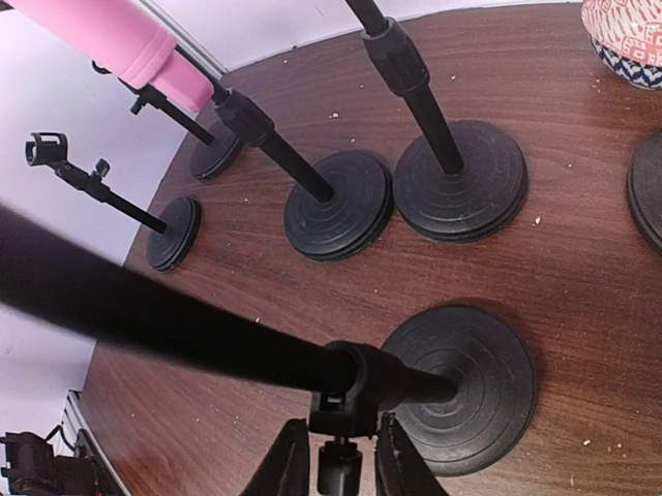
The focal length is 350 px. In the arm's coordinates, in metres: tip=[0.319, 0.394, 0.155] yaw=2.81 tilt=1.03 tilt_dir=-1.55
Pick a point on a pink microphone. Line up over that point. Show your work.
Pink microphone: at (114, 31)
Going straight down, the gripper lands at: (341, 433)
Offset right in the picture ≈ -0.049 m
Offset up in the picture ≈ 0.136 m
Picture right, in the arm's axes = (cos(yaw), sin(yaw)) = (cos(2.81), sin(2.81)) = (-0.946, 0.326)
Picture up, in the arm's axes = (-sin(yaw), cos(yaw)) = (-0.326, -0.946)
Move = offset right × picture right + offset up × picture up = -0.049 × (-0.946, 0.326) + 0.136 × (-0.326, -0.946) = (0.002, -0.145) m
New position = tip + move = (0.319, 0.394) + (0.002, -0.145) = (0.321, 0.249) m
Length of the move = √(0.002² + (-0.145)²) = 0.145 m
Lined up to begin with (within 0.02 m)? 0.145 ≥ 0.02, so no
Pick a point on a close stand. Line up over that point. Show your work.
Close stand: at (338, 209)
Going straight down, the gripper lands at: (341, 433)
Offset right in the picture ≈ -0.065 m
Offset up in the picture ≈ 0.173 m
Picture right, in the arm's axes = (cos(yaw), sin(yaw)) = (cos(2.81), sin(2.81)) = (-0.946, 0.326)
Picture up, in the arm's axes = (-sin(yaw), cos(yaw)) = (-0.326, -0.946)
Move = offset right × picture right + offset up × picture up = -0.065 × (-0.946, 0.326) + 0.173 × (-0.326, -0.946) = (0.005, -0.185) m
New position = tip + move = (0.319, 0.394) + (0.005, -0.185) = (0.324, 0.209) m
Length of the move = √(0.005² + (-0.185)²) = 0.185 m
Lined up to begin with (within 0.02 m)? 0.185 ≥ 0.02, so no
